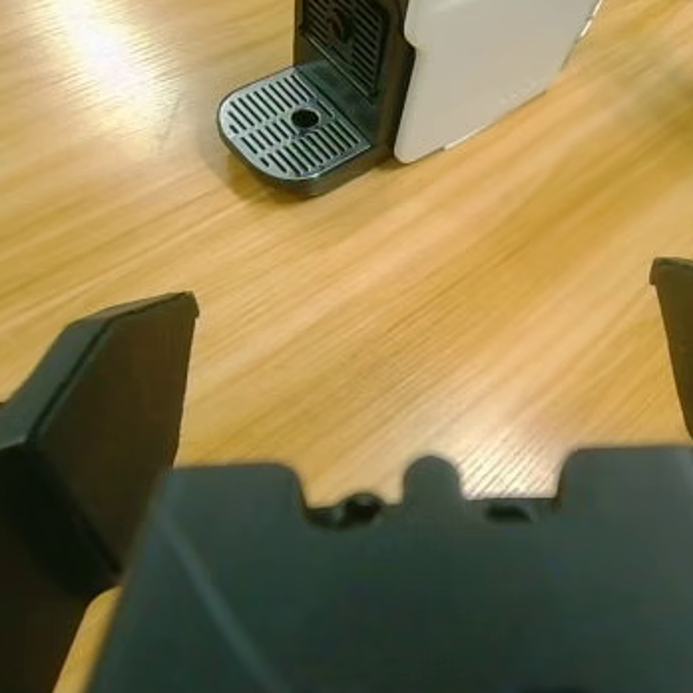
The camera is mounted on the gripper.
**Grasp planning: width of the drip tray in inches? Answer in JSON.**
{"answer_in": 3.5}

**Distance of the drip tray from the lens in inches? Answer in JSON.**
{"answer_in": 15.0}

